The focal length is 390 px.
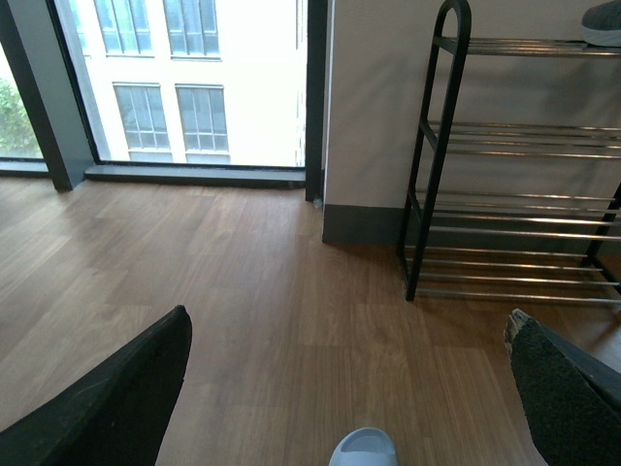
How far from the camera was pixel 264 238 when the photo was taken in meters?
1.105

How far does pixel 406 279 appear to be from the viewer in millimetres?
943

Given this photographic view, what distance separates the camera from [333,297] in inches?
34.82

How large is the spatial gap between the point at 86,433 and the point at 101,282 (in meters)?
0.986

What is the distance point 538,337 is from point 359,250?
38.29 inches

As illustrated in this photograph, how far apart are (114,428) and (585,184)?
1141 mm

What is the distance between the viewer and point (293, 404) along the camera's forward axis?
0.665m

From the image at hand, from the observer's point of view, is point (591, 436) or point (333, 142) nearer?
point (591, 436)

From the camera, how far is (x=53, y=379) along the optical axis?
0.701m

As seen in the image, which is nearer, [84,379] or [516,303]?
[84,379]

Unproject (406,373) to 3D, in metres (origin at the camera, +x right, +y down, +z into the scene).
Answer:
(0.178, 0.251, 0.715)

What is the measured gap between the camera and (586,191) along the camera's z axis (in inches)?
37.61

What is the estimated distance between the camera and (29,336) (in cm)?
78.5

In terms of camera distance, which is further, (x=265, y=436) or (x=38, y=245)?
(x=38, y=245)

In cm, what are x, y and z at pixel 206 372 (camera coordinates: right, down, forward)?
(-19.3, 25.0, 71.7)

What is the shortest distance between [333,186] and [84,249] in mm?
697

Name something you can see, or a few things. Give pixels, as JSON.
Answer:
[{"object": "grey sneaker", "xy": [604, 21]}]

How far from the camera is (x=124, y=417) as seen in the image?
2.77 inches
